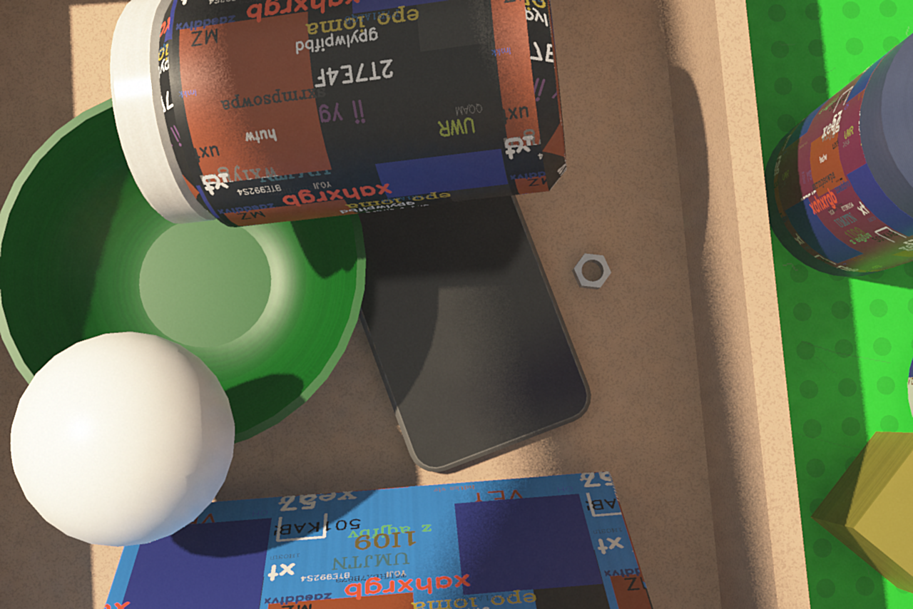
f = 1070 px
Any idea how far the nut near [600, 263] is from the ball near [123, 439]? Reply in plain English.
A straight line from the nut near [600, 263] to the ball near [123, 439] would be 200 millimetres long.
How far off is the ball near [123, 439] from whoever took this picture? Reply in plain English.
Measured from the camera, the ball near [123, 439] is 305 millimetres away.
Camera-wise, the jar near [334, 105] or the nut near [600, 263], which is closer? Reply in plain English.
Comparing how far the jar near [334, 105] and the nut near [600, 263] are from the camera, the nearer is the jar.
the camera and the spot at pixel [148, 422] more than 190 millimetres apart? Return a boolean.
true
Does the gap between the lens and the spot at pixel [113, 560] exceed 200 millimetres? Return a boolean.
true
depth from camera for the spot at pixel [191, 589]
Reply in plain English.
The distance from the camera to the spot at pixel [191, 589] is 353 millimetres.
